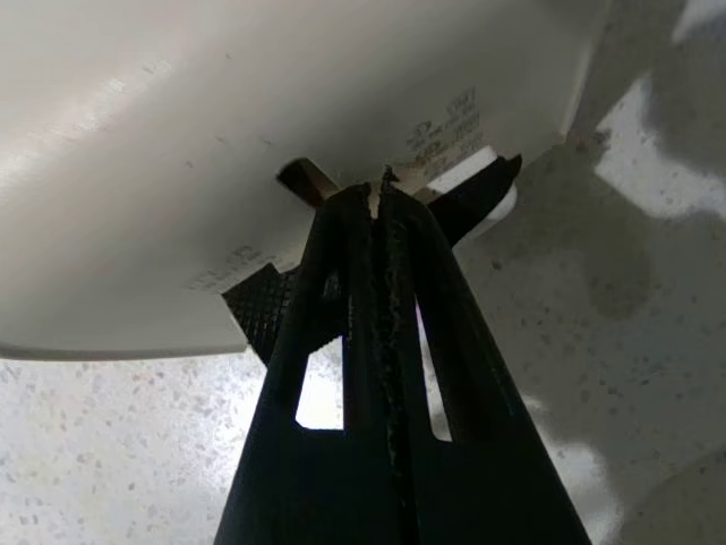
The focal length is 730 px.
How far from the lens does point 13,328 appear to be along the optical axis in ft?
0.343

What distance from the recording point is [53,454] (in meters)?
0.246

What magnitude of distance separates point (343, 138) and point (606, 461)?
0.173 metres

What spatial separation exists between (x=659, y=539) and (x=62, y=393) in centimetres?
19.9

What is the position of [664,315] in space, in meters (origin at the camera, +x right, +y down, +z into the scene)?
(0.094, 0.013, 0.239)

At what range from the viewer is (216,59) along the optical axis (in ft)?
0.285

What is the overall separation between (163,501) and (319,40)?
0.635 feet

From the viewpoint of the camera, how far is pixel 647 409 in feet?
0.778

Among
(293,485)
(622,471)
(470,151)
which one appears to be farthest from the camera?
(622,471)

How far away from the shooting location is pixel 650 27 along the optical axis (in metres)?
0.243

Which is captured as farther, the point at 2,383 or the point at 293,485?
the point at 2,383

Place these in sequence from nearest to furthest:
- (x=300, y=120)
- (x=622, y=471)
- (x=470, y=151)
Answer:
(x=300, y=120)
(x=470, y=151)
(x=622, y=471)

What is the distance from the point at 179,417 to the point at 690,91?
0.197 metres

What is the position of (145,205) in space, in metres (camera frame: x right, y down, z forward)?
(-0.030, -0.009, 0.098)

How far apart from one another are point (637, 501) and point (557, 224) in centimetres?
9.0

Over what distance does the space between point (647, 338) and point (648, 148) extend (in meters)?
0.061

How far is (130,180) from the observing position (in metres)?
0.095

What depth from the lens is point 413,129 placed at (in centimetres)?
11.6

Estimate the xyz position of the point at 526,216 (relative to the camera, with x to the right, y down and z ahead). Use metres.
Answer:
(0.053, -0.019, 0.247)

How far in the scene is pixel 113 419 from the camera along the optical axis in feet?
0.795

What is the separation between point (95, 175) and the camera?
9.3cm

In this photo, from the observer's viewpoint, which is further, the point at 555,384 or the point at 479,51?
the point at 555,384

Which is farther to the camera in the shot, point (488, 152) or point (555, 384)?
point (555, 384)
